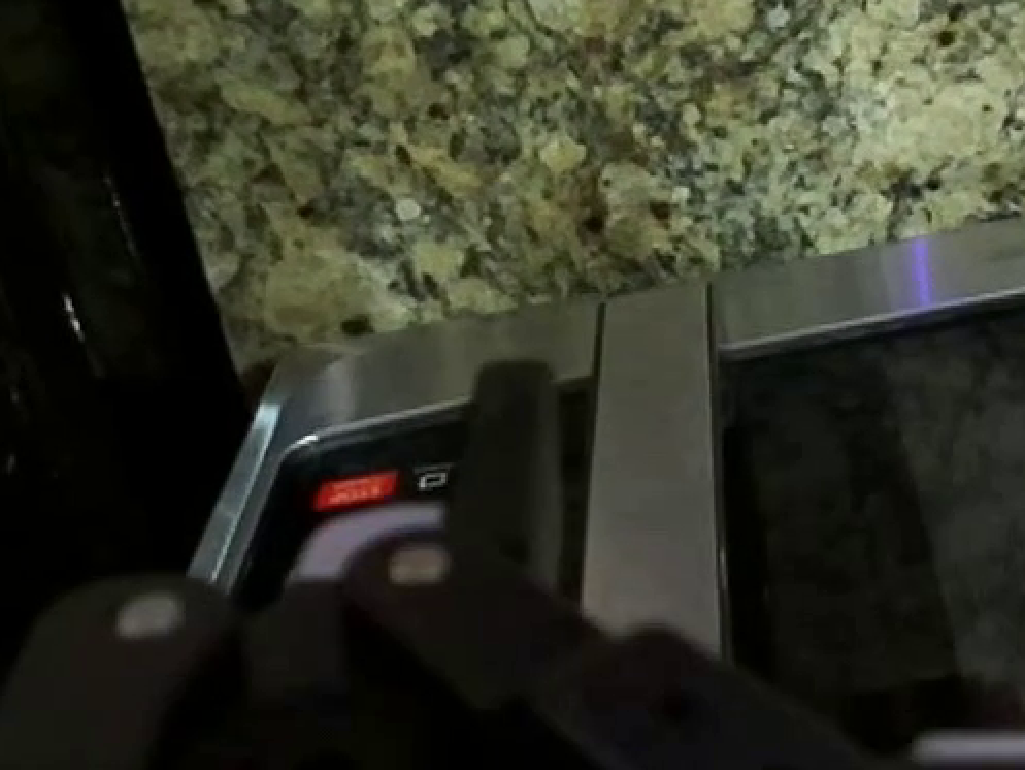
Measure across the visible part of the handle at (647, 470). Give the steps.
True size ≈ 2.5 cm
Edges: (590, 472), (716, 468)
Size in the image = √((716 − 590)² + (472 − 468)²) = 126 px
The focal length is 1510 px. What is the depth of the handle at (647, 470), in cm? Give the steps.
Depth = focal length × true size ÷ size in the image = 1510 × 2.5 ÷ 126 = 30.0 cm
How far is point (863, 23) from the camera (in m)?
0.429
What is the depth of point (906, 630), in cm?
30.0
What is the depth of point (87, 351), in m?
0.410
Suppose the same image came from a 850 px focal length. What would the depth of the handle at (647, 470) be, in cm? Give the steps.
Depth = focal length × true size ÷ size in the image = 850 × 2.5 ÷ 126 = 16.9 cm
